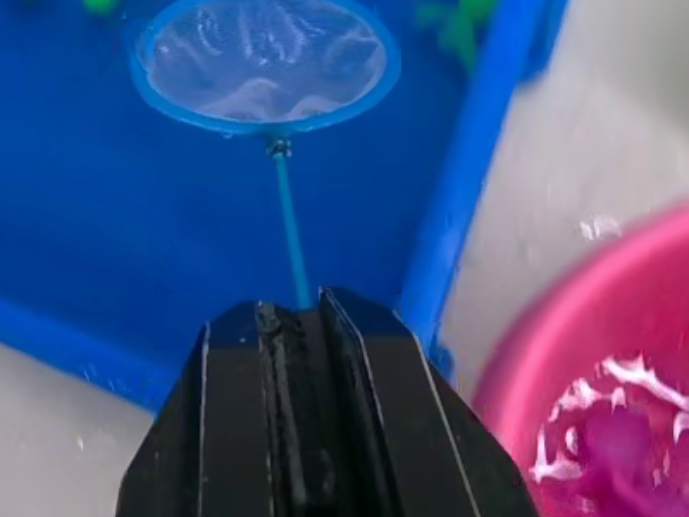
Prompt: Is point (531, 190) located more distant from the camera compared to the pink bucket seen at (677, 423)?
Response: yes

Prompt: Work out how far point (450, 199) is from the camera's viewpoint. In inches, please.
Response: 6.3

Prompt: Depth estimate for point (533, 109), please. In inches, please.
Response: 9.9

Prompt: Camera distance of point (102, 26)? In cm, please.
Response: 26.9

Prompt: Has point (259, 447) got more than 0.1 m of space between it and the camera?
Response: no

